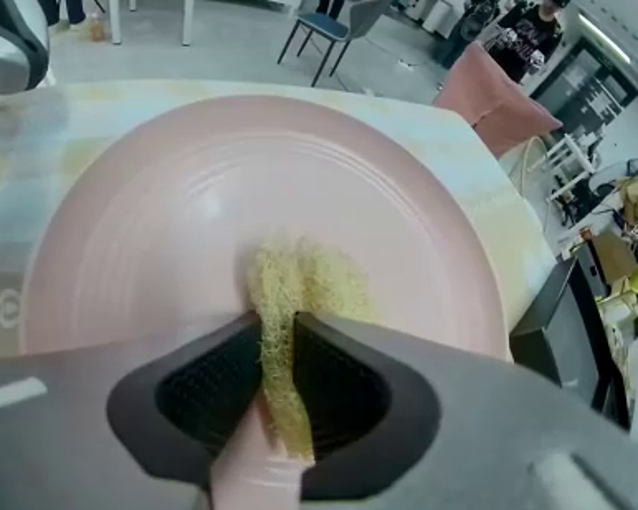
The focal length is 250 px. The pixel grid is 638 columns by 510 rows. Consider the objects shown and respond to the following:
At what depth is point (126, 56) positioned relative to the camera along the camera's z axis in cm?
96.6

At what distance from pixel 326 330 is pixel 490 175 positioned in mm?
349

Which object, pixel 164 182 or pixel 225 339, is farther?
pixel 164 182

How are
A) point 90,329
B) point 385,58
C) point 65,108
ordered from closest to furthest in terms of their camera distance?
point 90,329 → point 65,108 → point 385,58

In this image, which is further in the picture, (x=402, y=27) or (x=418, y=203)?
(x=402, y=27)

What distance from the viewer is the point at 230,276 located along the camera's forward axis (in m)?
0.12

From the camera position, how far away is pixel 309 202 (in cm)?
16.0

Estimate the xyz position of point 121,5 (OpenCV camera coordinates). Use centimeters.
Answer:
(-168.5, -206.7, 102.0)

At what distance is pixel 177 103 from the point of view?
0.15 m

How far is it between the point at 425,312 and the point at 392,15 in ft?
19.14

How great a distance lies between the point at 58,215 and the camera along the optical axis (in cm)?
7.0

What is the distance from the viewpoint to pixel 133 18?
104.9cm

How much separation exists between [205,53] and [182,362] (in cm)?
199.4

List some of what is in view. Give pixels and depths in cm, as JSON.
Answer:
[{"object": "yellow sponge", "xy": [295, 288], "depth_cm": 11.6}]

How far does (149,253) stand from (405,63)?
11.934 ft

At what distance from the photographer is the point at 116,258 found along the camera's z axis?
0.299 ft

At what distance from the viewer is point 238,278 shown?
0.13m

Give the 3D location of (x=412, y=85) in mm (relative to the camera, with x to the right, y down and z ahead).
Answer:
(1120, -1823, 2316)
